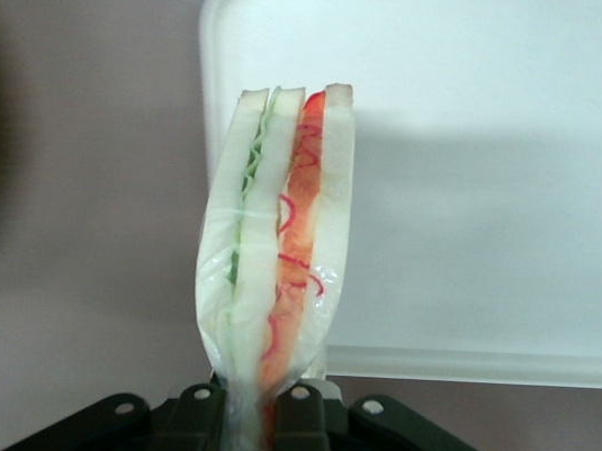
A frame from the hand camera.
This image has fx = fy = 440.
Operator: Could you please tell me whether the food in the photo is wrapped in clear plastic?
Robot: Yes, it is wrapped in clear plastic.
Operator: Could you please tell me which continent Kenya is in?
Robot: Kenya is in Africa.
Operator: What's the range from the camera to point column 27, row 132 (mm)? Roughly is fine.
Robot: 280 mm
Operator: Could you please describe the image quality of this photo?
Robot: The photo is somewhat soft and grainy, with the pale area on the right looking bright.
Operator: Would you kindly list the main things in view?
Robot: A wrapped sandwich, a white tray, black gripper fingers and a grey surface.
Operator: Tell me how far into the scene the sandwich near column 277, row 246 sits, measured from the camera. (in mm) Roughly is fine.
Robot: 135 mm
